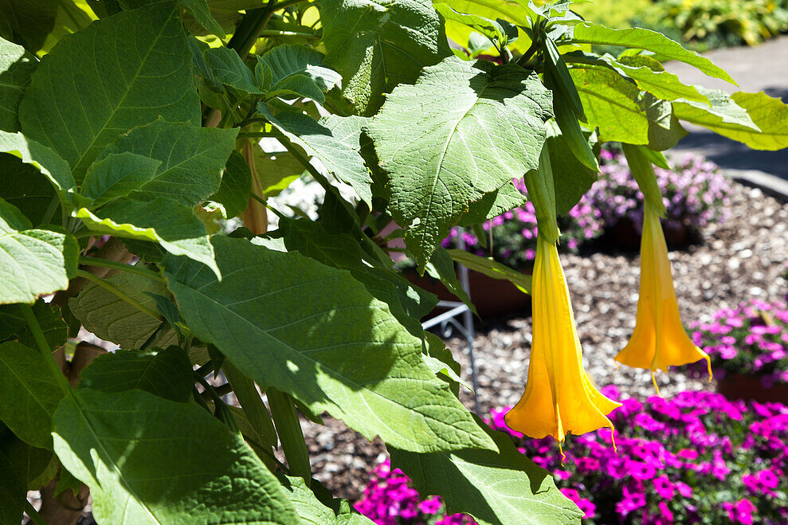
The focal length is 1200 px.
What depth does the camera see the large green leaf at (319, 343) at? Answer in inches. A rough figure will do. Number only.
35
how long is the large green leaf at (319, 343) actually, not in the image
Answer in inches. A rough figure will do. Number only.
11
